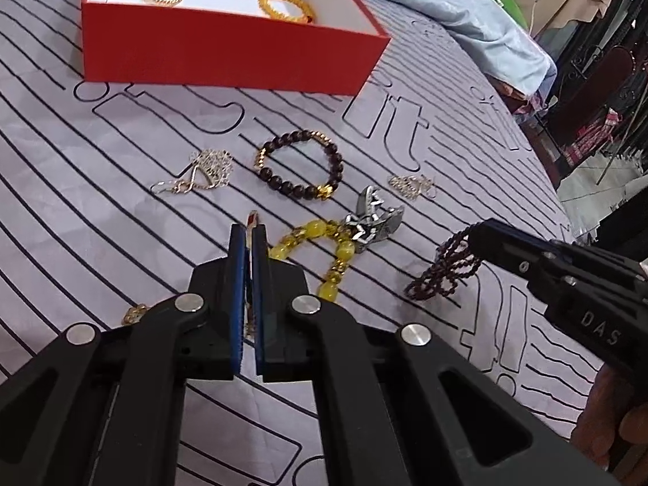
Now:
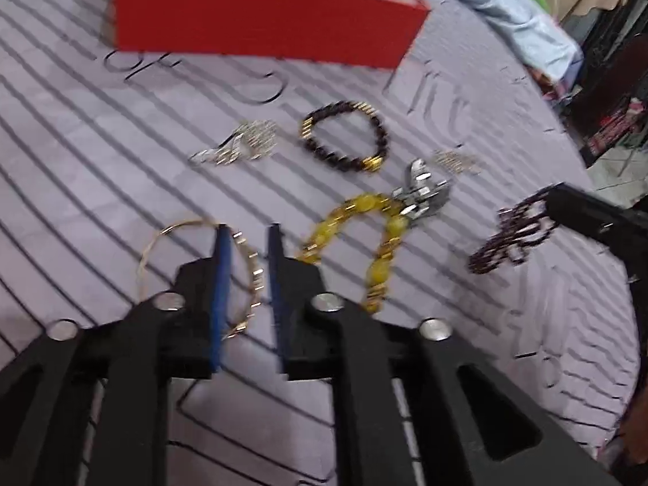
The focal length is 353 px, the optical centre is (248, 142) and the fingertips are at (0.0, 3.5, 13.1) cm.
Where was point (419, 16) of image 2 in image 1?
[381, 45]
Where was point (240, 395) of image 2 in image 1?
[198, 404]
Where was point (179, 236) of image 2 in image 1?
[140, 261]
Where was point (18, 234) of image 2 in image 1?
out of view
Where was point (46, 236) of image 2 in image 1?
[20, 258]
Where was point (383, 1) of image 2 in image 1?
[346, 32]
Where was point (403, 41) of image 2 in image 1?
[365, 68]
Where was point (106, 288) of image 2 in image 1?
[77, 309]
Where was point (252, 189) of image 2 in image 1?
[207, 217]
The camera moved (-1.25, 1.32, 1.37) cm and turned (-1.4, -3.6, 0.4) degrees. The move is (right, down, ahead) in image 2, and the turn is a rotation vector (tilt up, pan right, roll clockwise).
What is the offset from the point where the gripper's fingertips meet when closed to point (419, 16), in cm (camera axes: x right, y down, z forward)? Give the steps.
Match in image 1: (381, 45)
Lens distortion: too large to triangulate
Depth by eye ≈ 23.2 cm
Right of the camera ≈ 12.9 cm
Down from the camera ≈ -9.5 cm
Offset = (right, down, depth) - fingertips = (12.9, -9.5, 23.2) - (0.0, 3.5, 13.1) = (12.9, -13.0, 10.1) cm
Between the fingers? no
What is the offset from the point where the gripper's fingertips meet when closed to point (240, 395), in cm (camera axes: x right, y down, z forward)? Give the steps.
Match in image 1: (198, 404)
Lens distortion: too large to triangulate
Depth by eye ≈ 12.0 cm
Right of the camera ≈ -0.3 cm
Down from the camera ≈ 10.6 cm
Offset = (right, down, depth) - fingertips = (-0.3, 10.6, 12.0) - (0.0, 3.5, 13.1) = (-0.3, 7.1, -1.1) cm
Between the fingers? no
